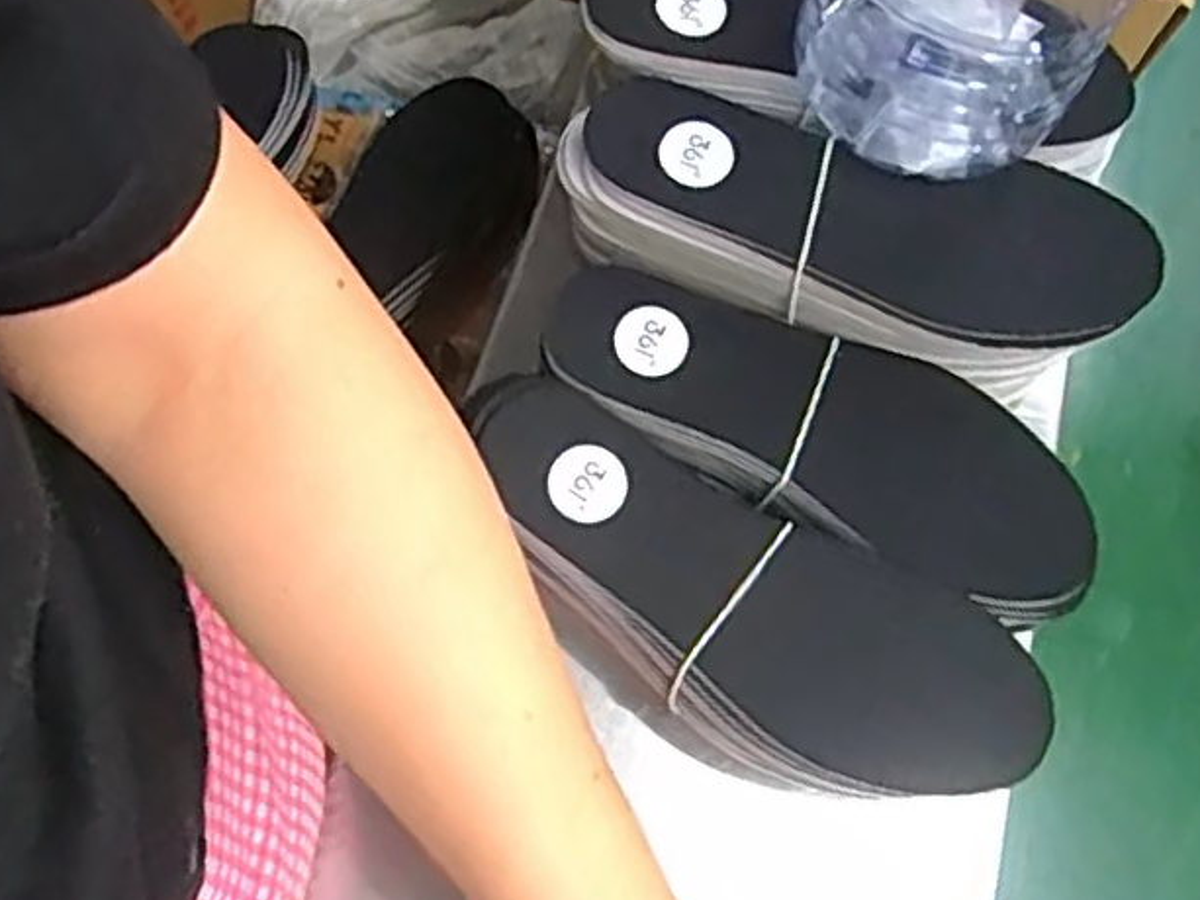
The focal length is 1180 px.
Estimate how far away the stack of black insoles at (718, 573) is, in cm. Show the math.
Edge pixels: (470, 427), (1052, 742)
True size ≈ 23.2 cm
Size in pixels = √((1052 - 470)² + (742 - 427)²) = 662 px
Distance = focal length × true size / size in pixels = 1180 × 23.2 / 662 = 41.4 cm
